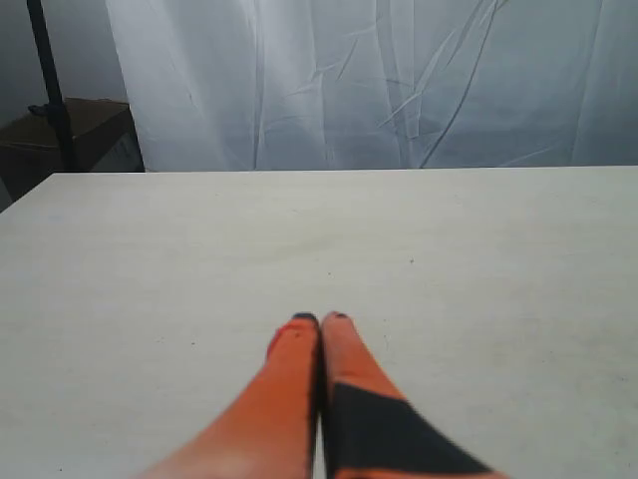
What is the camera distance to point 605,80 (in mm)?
754

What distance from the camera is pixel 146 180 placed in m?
0.679

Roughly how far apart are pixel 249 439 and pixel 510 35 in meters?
0.789

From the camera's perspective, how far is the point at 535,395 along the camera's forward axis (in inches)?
13.19

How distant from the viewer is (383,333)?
0.392 metres

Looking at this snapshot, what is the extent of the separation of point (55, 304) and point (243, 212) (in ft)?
0.726

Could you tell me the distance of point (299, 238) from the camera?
0.528 m

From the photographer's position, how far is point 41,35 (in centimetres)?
72.6

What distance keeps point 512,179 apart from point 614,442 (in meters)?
0.394

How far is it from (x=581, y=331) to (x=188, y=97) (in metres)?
0.625

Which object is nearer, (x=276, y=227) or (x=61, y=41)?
(x=276, y=227)

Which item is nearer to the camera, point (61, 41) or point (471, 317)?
point (471, 317)

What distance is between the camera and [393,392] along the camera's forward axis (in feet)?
0.273

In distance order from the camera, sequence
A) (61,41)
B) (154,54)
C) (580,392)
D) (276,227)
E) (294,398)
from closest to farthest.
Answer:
(294,398) < (580,392) < (276,227) < (154,54) < (61,41)

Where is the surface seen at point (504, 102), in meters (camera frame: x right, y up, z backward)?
(0.295, 0.181, -0.776)

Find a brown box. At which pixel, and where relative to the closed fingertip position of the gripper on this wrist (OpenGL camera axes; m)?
[88,117], offset (-0.410, 0.210, -0.762)

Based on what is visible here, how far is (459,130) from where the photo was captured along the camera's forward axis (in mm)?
796

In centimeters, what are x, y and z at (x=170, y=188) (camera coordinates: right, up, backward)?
(-19.4, 3.9, -65.3)
